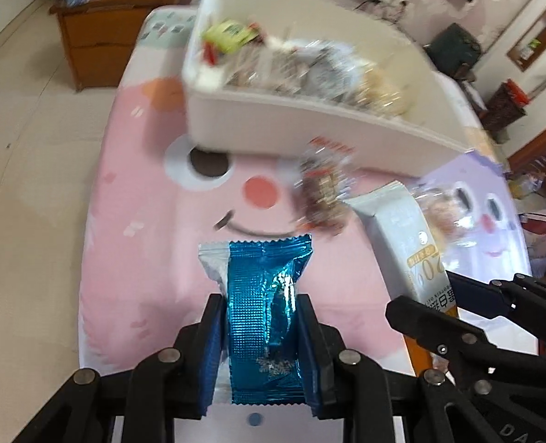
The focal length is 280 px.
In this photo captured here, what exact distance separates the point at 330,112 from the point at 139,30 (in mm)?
983

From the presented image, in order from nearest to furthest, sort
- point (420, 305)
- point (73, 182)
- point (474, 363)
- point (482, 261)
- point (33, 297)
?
point (474, 363), point (420, 305), point (482, 261), point (33, 297), point (73, 182)

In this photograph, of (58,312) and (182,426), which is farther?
(58,312)

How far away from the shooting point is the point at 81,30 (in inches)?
26.99

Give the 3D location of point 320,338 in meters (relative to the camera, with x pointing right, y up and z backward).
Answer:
(0.016, -0.038, -0.088)

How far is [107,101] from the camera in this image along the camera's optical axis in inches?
39.30

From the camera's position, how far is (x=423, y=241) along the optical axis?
13.5 centimetres

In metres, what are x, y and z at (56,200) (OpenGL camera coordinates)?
(-0.763, 0.082, -0.792)

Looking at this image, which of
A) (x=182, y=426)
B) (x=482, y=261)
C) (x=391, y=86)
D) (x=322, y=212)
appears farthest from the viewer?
(x=391, y=86)

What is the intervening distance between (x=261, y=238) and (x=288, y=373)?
0.479ft

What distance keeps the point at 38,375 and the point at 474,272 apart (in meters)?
1.119

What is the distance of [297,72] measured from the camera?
264 millimetres

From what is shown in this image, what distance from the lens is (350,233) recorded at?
26.2 centimetres

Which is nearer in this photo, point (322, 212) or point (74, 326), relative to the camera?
point (322, 212)

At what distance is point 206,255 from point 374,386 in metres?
0.085

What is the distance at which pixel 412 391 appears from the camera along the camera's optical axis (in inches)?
2.53

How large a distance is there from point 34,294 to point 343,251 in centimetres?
95.1

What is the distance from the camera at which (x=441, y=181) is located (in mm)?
338

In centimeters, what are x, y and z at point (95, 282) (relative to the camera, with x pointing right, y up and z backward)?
(-13.7, -4.7, -18.6)

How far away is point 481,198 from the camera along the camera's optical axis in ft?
1.179

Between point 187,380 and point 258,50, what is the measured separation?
308 millimetres

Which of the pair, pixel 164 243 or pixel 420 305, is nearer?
pixel 420 305

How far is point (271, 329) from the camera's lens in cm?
10.2
